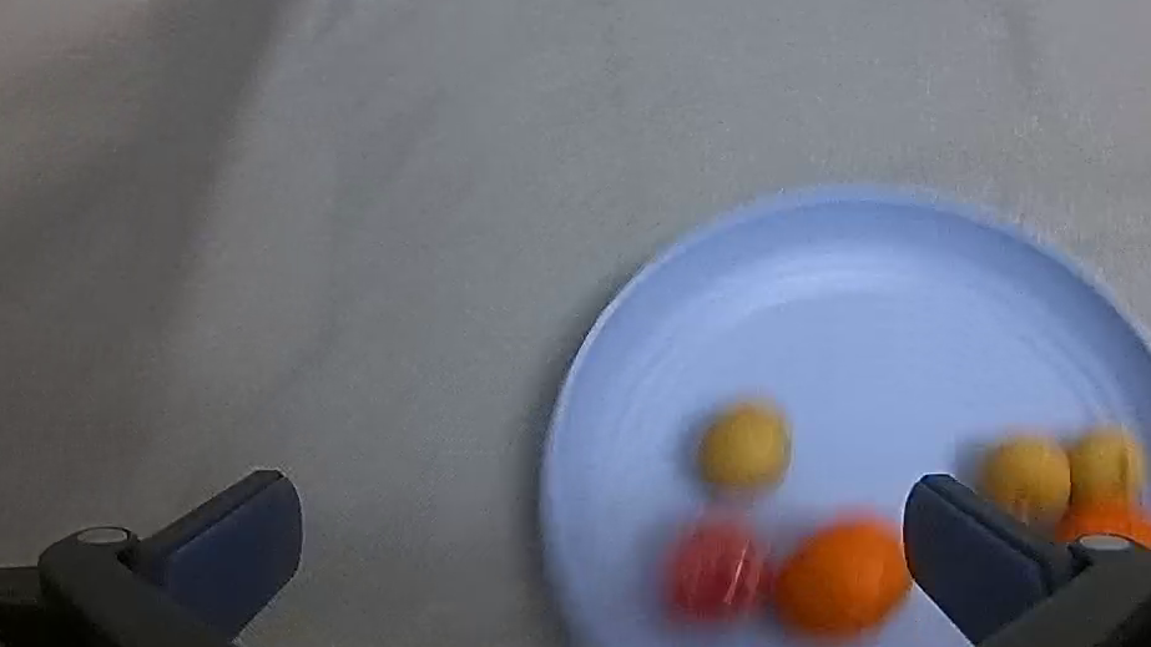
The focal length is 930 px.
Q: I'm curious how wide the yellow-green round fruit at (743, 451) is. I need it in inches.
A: 1.1 in
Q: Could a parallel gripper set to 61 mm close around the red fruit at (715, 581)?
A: Yes
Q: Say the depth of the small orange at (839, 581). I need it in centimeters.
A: 23.1 cm
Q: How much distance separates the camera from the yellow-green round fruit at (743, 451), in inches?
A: 10.4 in
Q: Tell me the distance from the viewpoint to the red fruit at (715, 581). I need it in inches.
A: 9.4 in
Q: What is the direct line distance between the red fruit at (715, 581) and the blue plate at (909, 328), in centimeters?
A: 11.2 cm
